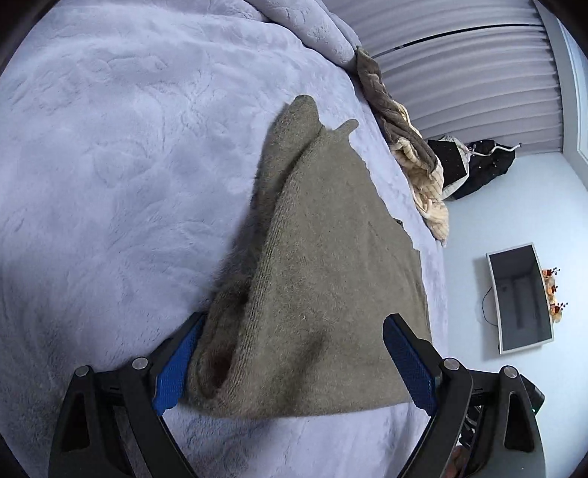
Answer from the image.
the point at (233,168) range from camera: 125mm.
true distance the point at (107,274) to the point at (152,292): 19mm.
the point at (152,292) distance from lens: 74mm.
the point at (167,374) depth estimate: 58mm.
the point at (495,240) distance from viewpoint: 1292mm.
